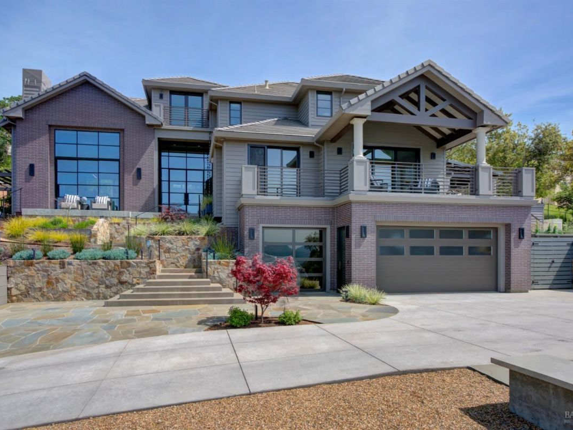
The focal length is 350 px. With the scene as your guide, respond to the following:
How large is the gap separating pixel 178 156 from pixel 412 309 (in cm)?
1546

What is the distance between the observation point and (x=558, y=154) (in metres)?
29.4

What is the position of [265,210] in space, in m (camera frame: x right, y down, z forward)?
(-0.77, -0.15, 12.43)

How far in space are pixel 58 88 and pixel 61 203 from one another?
5530 mm

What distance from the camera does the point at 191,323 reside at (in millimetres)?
7706

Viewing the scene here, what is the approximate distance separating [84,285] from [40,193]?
818cm

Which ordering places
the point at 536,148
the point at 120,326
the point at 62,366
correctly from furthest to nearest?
1. the point at 536,148
2. the point at 120,326
3. the point at 62,366

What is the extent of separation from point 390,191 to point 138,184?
40.0 ft

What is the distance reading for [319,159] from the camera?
15.0 metres

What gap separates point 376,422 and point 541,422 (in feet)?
5.13

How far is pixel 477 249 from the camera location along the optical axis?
13149mm

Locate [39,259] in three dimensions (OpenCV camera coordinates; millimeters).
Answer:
(-7749, 1405, 10695)

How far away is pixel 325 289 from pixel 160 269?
19.7 ft

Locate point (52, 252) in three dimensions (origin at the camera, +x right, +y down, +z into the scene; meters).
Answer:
(-7.43, 1.20, 10.84)

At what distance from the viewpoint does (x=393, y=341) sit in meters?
6.18

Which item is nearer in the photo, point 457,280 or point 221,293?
point 221,293

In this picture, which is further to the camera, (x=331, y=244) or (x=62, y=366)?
(x=331, y=244)

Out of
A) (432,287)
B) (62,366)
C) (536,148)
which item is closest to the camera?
(62,366)

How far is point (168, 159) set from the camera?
19738 mm

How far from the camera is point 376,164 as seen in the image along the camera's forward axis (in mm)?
13539

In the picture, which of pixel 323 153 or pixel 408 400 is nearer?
pixel 408 400

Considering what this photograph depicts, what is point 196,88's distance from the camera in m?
19.2

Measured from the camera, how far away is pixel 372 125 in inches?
586
